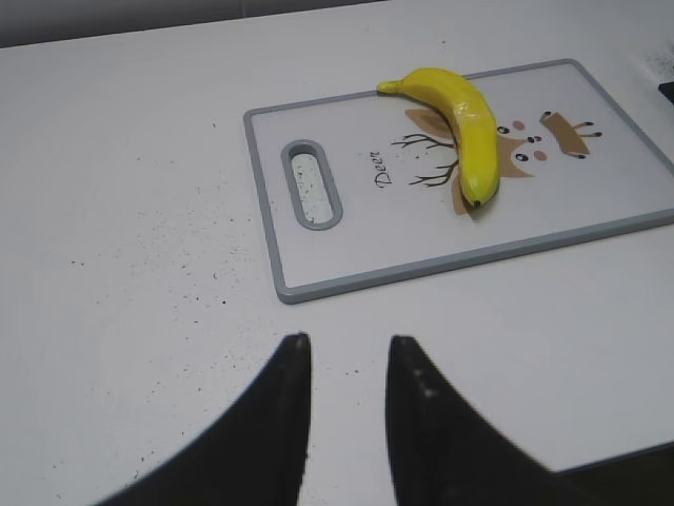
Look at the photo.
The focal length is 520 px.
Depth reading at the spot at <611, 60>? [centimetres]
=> 57.7 cm
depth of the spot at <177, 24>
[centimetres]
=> 67.6 cm
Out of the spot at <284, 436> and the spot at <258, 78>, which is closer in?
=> the spot at <284, 436>
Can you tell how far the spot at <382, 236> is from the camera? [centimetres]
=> 43.0 cm
